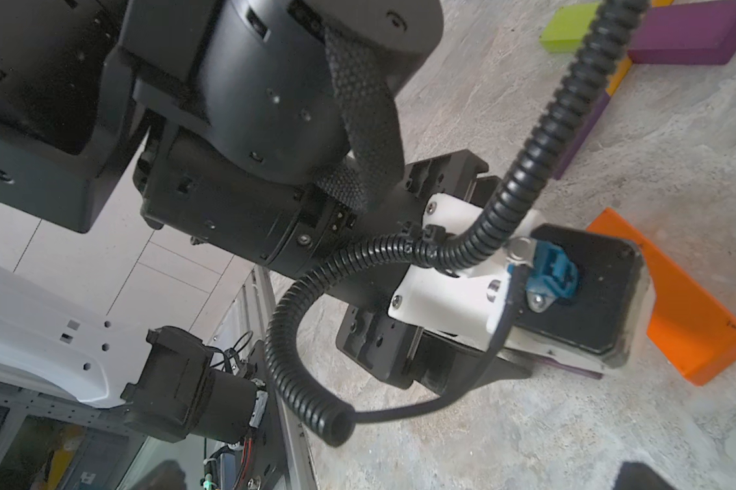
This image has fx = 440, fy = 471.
| Tool tip up/down in camera frame to the green block at (568, 27) | up |
| the purple block at (693, 33) offset from the fingertips along pointing direction (millimetres) | 205 |
| lateral correction for the orange block at (697, 333) | right |
| the purple block at (693, 33) L/R of the jaws | right |
| required lateral move for the green block at (568, 27) | right |
| the green block at (568, 27) depth along approach from the gripper tips (millimetres) | 307 |
| Up/down to aim the jaws at the purple block at (693, 33) (camera frame) | up |
| jaw tips to the orange block at (697, 333) forward along the gripper's axis (millimetres) | 82 |
